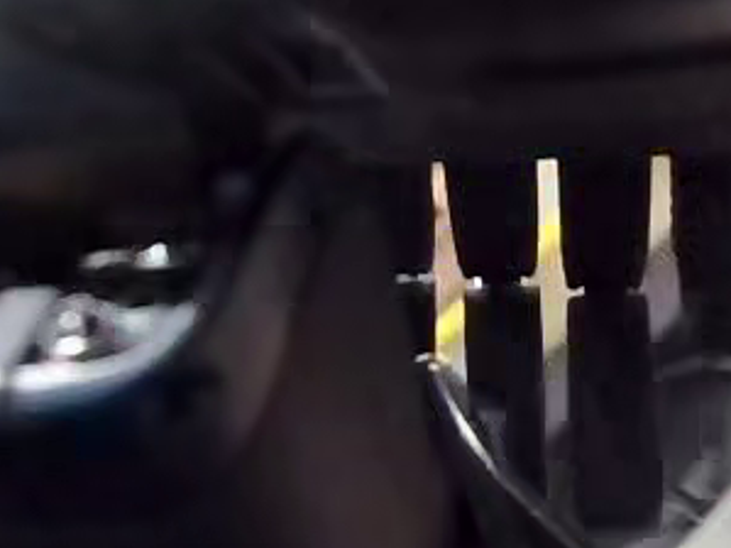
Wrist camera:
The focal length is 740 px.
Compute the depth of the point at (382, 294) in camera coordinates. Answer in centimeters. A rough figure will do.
7
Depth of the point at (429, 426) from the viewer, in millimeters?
72
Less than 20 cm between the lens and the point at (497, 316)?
yes
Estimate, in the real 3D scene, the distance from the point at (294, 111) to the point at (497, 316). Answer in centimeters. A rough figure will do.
8
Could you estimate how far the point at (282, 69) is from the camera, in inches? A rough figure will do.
2
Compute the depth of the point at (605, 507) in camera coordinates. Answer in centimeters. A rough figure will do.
11
